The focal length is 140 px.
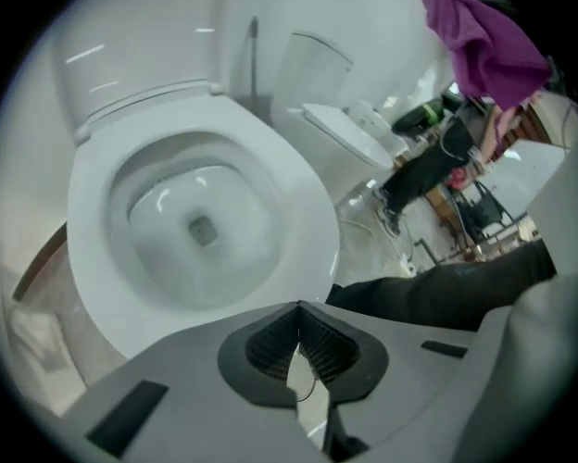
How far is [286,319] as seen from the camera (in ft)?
0.287

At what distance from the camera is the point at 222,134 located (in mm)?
243

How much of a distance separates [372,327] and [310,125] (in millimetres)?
655

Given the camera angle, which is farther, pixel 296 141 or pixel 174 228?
pixel 296 141

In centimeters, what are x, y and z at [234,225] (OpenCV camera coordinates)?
(-16.5, -1.8, 41.4)

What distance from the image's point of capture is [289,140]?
0.617 metres

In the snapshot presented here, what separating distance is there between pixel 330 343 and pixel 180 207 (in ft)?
1.554

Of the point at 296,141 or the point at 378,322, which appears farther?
the point at 296,141

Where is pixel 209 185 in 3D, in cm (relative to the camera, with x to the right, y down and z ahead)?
(-24.1, -13.9, 38.6)

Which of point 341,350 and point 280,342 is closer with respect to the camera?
point 341,350

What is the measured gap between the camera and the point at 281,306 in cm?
9.7

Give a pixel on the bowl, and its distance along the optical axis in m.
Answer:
(196, 227), 0.425 m

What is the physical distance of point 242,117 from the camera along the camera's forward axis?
0.260 meters

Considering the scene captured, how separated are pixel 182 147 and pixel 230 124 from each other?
131 mm

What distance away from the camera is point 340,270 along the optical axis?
28.62 inches

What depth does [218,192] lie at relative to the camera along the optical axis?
396 mm

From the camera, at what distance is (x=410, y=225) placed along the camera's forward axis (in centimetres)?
104.3

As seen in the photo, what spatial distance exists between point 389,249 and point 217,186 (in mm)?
1099
